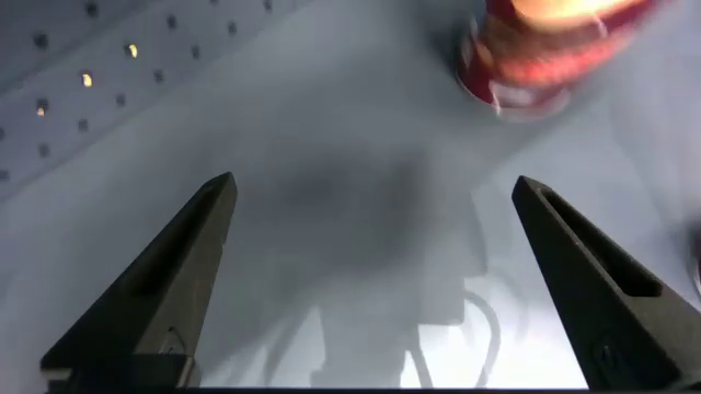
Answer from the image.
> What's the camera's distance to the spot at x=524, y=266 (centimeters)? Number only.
18.3
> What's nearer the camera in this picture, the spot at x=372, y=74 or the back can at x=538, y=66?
back can at x=538, y=66
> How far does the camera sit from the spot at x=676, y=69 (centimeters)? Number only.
19.7
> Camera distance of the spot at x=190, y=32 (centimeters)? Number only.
19.8
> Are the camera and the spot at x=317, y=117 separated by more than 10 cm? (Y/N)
Y
